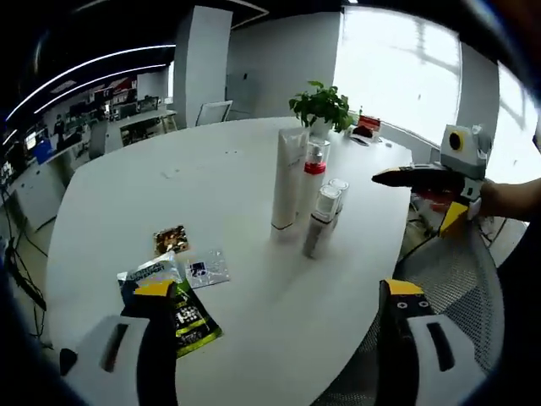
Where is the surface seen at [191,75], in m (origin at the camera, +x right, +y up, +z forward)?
(-1.284, 1.956, 2.019)

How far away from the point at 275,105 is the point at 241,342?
324.0 centimetres

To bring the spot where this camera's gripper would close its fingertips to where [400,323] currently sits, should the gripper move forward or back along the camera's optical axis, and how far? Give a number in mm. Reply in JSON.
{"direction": "back", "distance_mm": 81}

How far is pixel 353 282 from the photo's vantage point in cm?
24.6

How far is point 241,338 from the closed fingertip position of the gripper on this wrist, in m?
0.128

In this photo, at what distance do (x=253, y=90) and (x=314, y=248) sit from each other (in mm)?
3491

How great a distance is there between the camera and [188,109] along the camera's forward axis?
91.88 inches

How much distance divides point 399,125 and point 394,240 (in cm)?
229.1

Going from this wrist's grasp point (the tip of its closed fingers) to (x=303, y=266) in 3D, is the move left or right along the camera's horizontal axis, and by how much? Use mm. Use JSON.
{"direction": "right", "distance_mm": 49}

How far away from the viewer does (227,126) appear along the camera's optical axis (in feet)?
3.325

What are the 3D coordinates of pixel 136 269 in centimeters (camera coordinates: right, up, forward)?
(-22.5, -10.8, 21.2)

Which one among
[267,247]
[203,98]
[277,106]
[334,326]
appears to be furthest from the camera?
[277,106]

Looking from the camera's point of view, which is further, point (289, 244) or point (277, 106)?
point (277, 106)

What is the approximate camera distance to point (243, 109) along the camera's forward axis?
3276 millimetres

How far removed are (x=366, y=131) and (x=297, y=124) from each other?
0.654m

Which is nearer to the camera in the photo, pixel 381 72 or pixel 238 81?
pixel 381 72

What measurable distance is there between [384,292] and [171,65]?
699.2 centimetres

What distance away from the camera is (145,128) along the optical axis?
2362 millimetres

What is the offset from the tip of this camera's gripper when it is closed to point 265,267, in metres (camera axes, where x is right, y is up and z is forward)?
(-0.011, -0.049, 0.138)

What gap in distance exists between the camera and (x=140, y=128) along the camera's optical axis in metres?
2.266

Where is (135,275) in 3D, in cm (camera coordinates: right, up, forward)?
(-22.0, -11.5, 20.2)

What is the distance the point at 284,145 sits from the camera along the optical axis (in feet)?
0.679

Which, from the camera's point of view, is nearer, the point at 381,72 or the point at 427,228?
the point at 427,228

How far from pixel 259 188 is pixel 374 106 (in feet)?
7.786

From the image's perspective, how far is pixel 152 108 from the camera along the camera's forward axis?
2.628 m

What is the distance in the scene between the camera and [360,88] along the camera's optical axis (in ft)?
6.206

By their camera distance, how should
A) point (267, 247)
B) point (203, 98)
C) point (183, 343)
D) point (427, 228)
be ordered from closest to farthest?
point (183, 343)
point (267, 247)
point (427, 228)
point (203, 98)
